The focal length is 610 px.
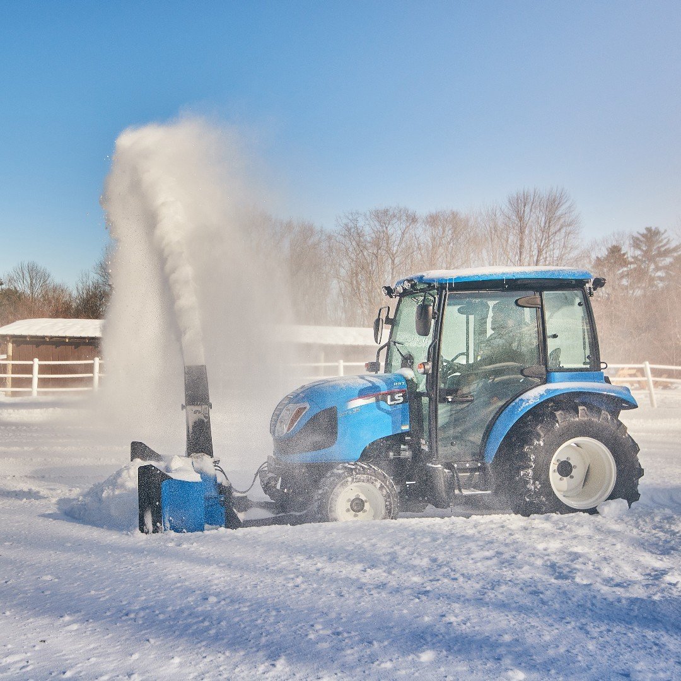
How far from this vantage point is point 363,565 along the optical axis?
3.54 meters

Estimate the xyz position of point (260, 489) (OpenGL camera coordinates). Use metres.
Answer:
(-0.90, -1.67, -6.80)

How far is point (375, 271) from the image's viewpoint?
4119 centimetres

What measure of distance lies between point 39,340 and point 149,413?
16692mm

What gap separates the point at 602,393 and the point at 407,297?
1788mm

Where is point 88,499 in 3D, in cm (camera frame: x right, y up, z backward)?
(-206, -130, -499)

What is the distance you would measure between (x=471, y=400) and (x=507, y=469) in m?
0.60

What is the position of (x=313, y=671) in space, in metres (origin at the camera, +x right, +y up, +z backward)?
(-0.11, -1.28, -2.36)

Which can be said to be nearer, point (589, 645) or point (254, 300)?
point (589, 645)

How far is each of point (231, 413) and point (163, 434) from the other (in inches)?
142

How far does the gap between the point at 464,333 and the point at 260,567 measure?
2500 mm

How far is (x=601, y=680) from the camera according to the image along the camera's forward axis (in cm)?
233

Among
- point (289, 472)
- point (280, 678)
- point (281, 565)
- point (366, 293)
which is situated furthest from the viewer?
point (366, 293)

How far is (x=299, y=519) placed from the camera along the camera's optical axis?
4.82 metres

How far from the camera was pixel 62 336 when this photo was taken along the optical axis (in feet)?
94.6

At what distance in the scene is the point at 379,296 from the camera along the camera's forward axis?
133 ft

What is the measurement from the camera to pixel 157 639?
2.62 m

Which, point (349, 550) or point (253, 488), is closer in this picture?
point (349, 550)

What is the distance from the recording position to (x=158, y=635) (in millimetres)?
2660

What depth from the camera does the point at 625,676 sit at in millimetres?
2365

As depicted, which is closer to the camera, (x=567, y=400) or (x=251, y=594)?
(x=251, y=594)

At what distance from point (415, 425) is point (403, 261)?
3593 cm

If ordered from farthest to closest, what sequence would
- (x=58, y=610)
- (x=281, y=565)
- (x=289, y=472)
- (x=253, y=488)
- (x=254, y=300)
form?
(x=254, y=300) → (x=253, y=488) → (x=289, y=472) → (x=281, y=565) → (x=58, y=610)
